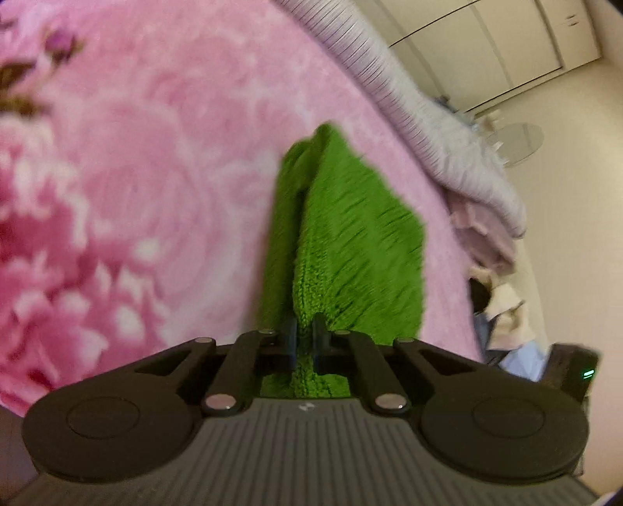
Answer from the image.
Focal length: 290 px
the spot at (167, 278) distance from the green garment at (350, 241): 0.135 meters
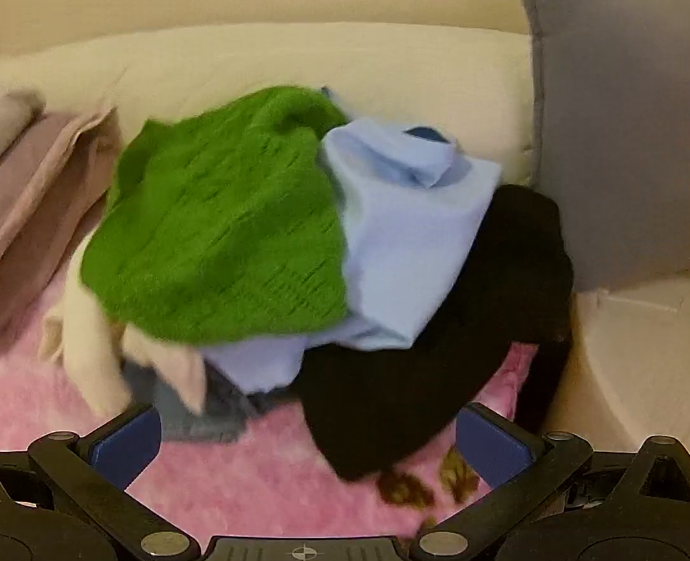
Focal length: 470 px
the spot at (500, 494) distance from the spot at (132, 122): 0.735 meters
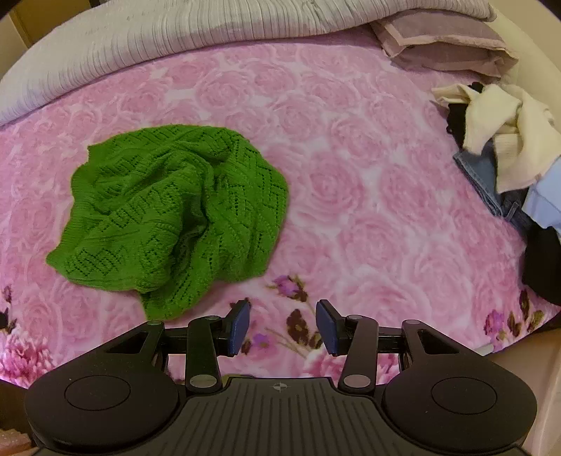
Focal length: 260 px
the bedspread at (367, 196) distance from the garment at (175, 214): 0.340 meters
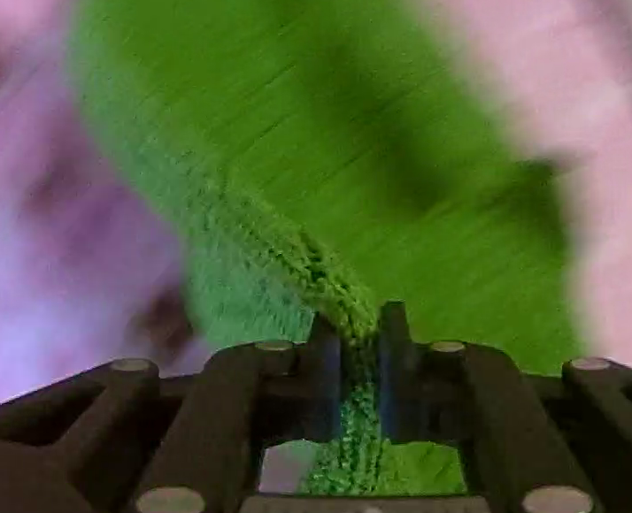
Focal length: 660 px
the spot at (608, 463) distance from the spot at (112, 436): 0.063 meters
